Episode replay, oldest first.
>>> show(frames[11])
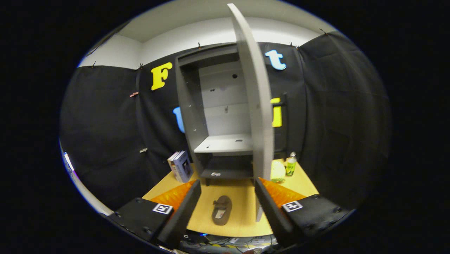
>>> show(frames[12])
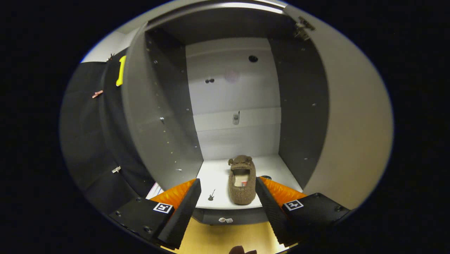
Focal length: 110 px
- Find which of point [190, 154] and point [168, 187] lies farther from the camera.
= point [190, 154]
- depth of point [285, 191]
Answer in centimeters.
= 9.2
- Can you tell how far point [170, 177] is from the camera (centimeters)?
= 21.5
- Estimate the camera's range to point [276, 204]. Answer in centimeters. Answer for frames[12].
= 7.3
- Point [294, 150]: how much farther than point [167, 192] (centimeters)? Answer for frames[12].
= 20.2
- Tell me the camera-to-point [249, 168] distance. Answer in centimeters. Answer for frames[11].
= 66.4
